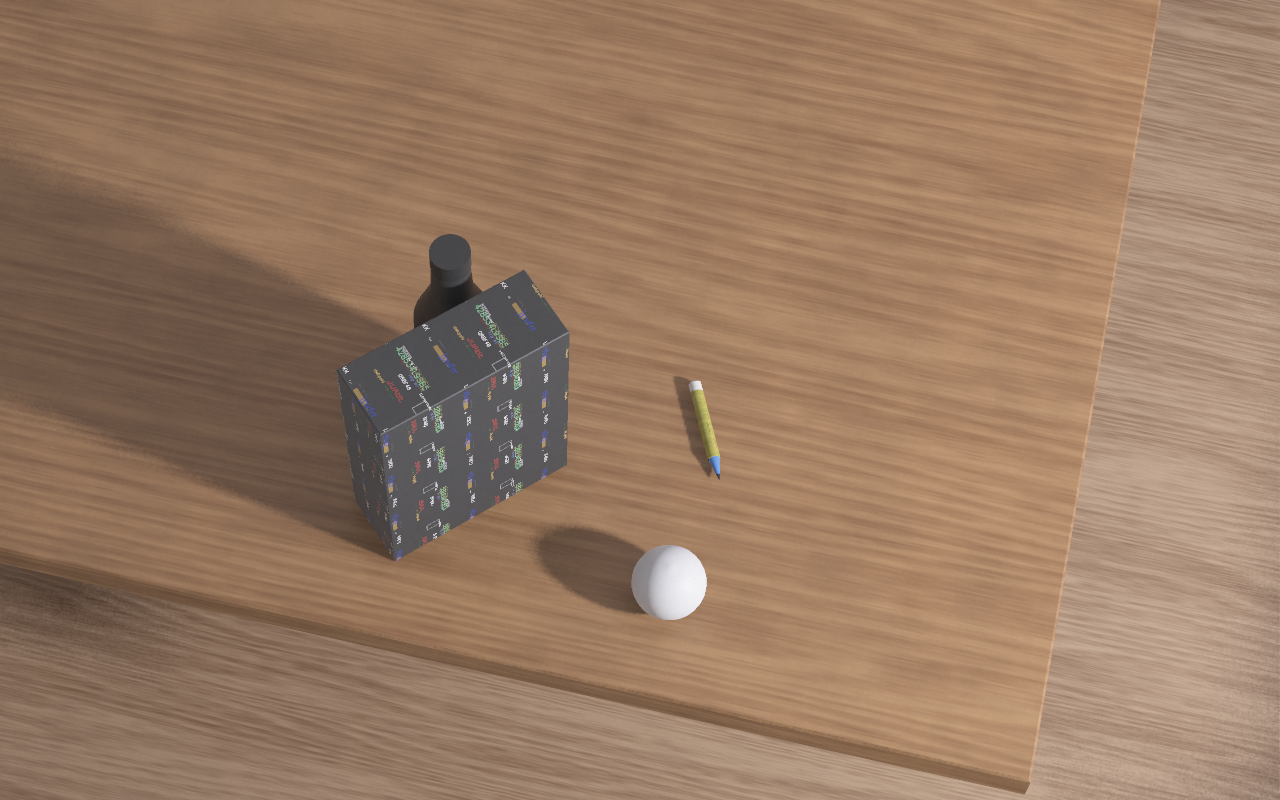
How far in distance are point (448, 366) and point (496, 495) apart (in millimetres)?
202

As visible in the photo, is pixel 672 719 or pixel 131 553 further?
pixel 672 719

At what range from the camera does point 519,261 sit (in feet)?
7.12

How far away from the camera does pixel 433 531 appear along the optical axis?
80.35 inches

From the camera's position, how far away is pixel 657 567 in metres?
1.99

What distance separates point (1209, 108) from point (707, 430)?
3.858 feet

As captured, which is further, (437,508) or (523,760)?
(523,760)

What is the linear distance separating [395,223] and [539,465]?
0.864 ft

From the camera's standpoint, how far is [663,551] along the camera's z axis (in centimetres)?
200.0

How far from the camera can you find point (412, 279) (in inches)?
85.05

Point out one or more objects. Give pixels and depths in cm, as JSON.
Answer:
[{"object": "ball", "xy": [669, 582], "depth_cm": 198.5}]

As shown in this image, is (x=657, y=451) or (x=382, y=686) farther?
(x=382, y=686)

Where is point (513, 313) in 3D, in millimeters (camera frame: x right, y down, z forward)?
(-90, -62, 1902)

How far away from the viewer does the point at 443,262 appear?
1902mm

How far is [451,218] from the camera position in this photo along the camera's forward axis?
2.19 m

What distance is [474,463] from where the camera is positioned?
78.09 inches

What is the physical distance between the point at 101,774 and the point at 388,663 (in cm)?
30.3

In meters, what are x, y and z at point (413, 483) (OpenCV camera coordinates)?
(-0.166, 0.061, 1.949)
